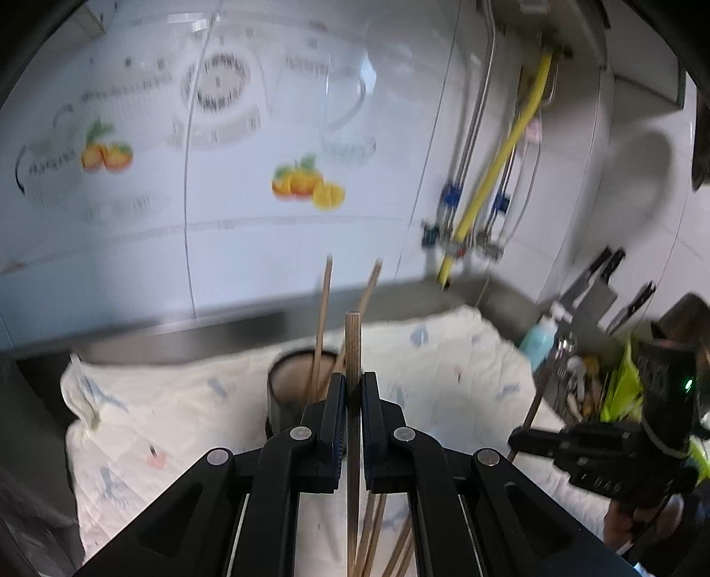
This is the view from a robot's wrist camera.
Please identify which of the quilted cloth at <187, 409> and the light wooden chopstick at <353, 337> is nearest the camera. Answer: the light wooden chopstick
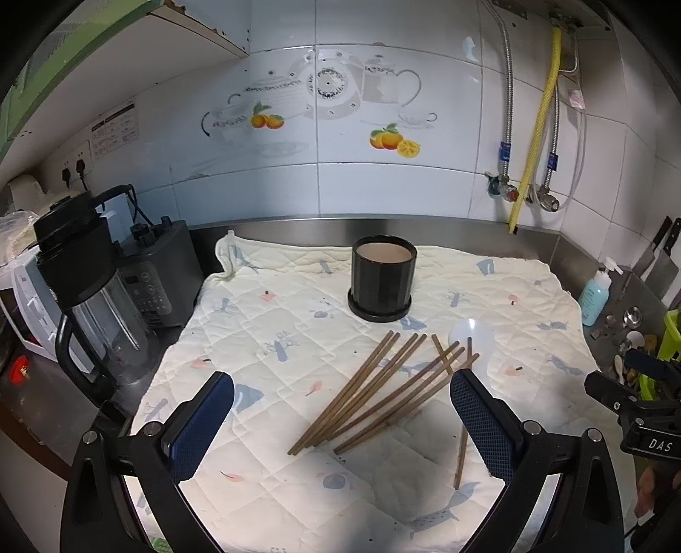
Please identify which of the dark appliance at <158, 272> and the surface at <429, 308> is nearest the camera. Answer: the dark appliance at <158, 272>
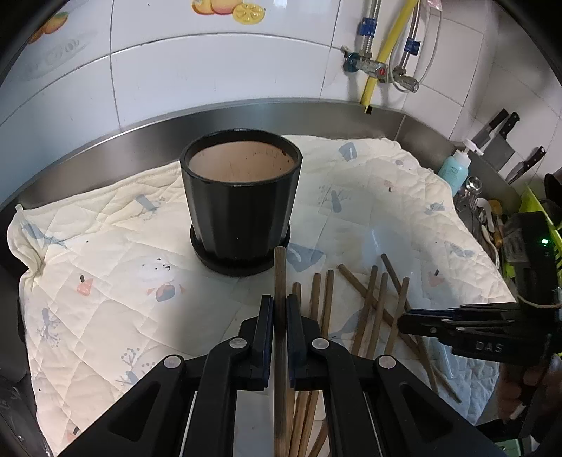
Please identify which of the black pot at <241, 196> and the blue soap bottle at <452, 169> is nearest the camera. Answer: the black pot
